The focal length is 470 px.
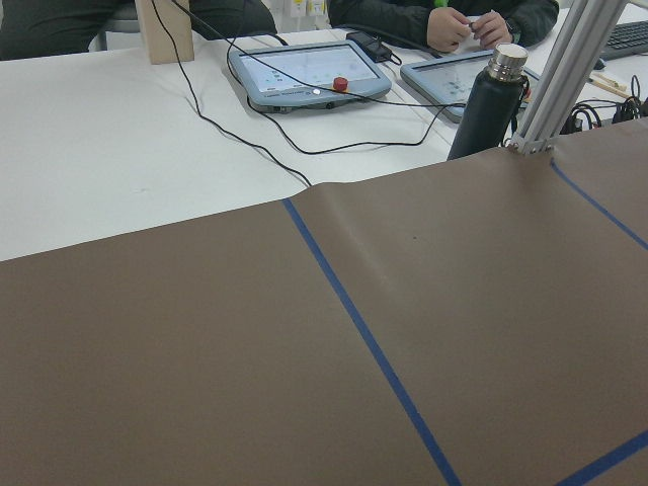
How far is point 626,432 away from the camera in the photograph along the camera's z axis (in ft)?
1.36

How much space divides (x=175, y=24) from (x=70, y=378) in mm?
796

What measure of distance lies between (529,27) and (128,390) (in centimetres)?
130.0

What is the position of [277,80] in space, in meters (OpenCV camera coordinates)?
(-0.093, -0.331, 0.944)

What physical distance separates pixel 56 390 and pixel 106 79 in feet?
2.43

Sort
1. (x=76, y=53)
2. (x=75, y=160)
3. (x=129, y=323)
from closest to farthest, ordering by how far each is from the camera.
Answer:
(x=129, y=323)
(x=75, y=160)
(x=76, y=53)

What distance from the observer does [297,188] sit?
2.506 feet

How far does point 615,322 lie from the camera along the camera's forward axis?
1.640ft

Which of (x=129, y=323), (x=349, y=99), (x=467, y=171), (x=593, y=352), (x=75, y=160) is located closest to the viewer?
(x=129, y=323)

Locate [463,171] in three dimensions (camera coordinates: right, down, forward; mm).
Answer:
(194, -104, 659)

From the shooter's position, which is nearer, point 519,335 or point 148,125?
point 519,335

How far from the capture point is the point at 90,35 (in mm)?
1104

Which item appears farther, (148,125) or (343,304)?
(148,125)

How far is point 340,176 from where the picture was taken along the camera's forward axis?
2.610 ft

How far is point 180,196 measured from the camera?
724 millimetres

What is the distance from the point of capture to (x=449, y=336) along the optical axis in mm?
466

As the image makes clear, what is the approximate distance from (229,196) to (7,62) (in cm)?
61.4

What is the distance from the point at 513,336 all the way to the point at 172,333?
0.33 m

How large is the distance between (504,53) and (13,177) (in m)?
0.75

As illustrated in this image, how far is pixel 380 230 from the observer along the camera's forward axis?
56.1 centimetres

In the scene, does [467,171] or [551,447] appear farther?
[467,171]

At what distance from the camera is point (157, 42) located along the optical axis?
96.5 cm

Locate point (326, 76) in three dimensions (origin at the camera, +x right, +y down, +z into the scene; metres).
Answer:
(0.004, -0.349, 0.972)
